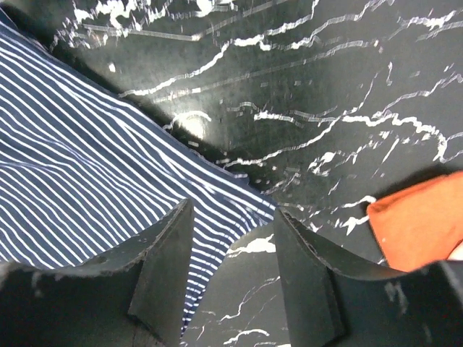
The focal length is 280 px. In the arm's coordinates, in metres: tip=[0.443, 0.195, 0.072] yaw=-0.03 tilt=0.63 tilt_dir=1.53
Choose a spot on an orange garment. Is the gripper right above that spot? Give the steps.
Orange garment: pixel (417, 222)
Spot straight below the gripper: (231, 191)
Gap right in the image ≈ 0.133 m
Gap up in the image ≈ -0.027 m
Image right, in the arm's axes = (cos(yaw), sin(yaw)) = (cos(-0.03), sin(-0.03)) = (1.000, -0.030)
Image up, in the arm's axes = (-sin(yaw), cos(yaw)) = (0.030, 1.000)
Move = gap right × image right + gap up × image up = 0.133 × (1.000, -0.030) + (-0.027) × (0.030, 1.000) = (0.132, -0.031) m
New position = tip + move = (0.443, 0.195) + (0.132, -0.031) = (0.575, 0.164) m
Length of the move = √(0.132² + (-0.031)²) = 0.136 m
Lined up (within 0.02 m)? 0.136 ≥ 0.02, so no
